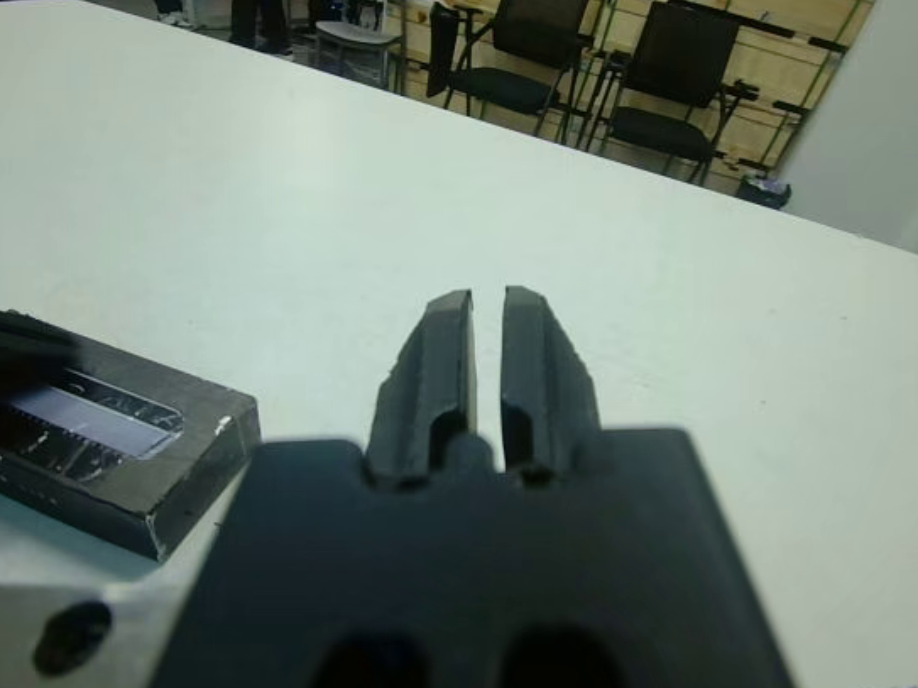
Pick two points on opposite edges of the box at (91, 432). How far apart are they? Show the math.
Actual span: about 6.2 cm
Edge pixels: (57, 517), (125, 352)
Apparent span = sqrt((125 - 57)^2 + (517 - 352)^2) = 178 px
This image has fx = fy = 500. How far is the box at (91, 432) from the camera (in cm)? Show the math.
Distance = focal length * actual span / apparent span = 500 * 6.2 / 178 = 17.4 cm
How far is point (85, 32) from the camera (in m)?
0.586
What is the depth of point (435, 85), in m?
2.284
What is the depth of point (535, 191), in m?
0.484
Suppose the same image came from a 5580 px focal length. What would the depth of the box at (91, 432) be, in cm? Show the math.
Distance = focal length * actual span / apparent span = 5580 * 6.2 / 178 = 194.4 cm
